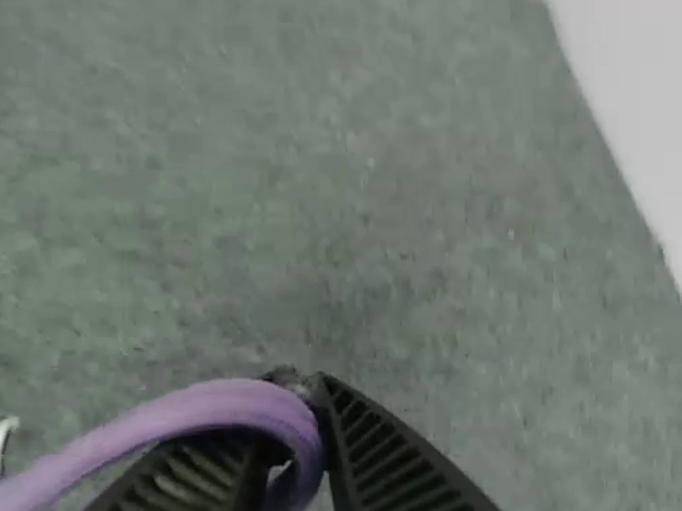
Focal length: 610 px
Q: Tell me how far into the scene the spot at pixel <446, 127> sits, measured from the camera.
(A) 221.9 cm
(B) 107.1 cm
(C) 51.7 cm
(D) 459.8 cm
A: C
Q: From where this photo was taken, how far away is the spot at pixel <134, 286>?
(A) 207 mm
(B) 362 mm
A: B
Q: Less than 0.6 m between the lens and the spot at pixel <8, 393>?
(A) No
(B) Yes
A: B
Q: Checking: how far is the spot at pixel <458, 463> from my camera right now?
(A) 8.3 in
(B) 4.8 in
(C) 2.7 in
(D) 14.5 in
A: D
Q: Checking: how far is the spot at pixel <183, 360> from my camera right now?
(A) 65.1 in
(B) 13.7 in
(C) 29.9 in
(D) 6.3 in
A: B
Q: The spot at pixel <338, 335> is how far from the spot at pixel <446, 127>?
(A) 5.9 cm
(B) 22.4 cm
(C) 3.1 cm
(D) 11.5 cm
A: B
